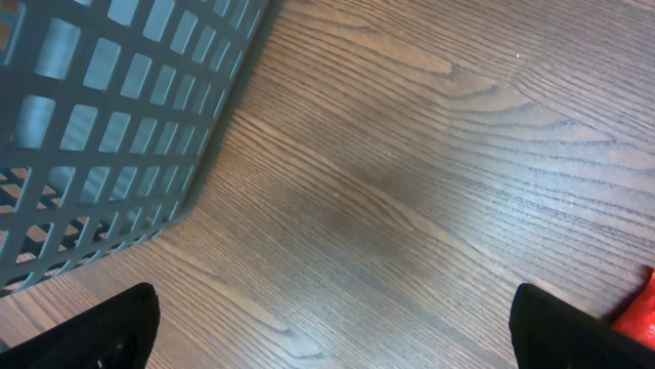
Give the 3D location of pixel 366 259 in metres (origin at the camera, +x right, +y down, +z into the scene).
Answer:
(0.034, 0.067, 0.303)

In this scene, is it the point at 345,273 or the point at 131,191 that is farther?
the point at 345,273

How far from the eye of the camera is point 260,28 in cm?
30.1

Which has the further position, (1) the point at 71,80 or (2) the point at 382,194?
(2) the point at 382,194

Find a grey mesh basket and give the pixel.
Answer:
[97, 122]

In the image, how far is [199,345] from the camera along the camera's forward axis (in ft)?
1.159

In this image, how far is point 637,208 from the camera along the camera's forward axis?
9.73 inches

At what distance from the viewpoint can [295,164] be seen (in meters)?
0.319

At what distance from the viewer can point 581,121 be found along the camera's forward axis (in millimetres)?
255

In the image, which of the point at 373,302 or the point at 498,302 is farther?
the point at 373,302

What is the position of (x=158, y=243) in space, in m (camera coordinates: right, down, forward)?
(-0.189, 0.063, 0.364)

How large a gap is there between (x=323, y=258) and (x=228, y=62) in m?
0.191

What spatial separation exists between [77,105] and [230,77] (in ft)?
0.416

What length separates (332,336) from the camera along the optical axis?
314 mm

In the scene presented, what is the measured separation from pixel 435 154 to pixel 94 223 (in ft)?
0.860

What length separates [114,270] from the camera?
1.252 feet

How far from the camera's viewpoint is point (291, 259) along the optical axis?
0.323 meters

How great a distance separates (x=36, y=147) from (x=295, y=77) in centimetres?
20.7
